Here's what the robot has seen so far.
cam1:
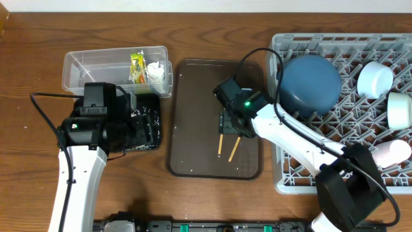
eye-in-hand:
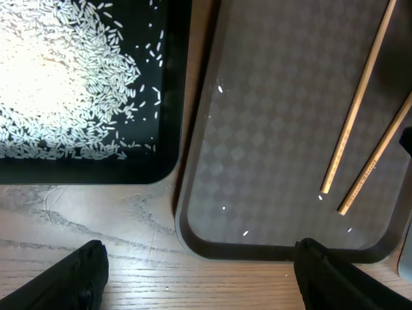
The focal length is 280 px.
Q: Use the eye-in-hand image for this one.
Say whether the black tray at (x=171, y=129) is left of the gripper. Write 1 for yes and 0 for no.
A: 1
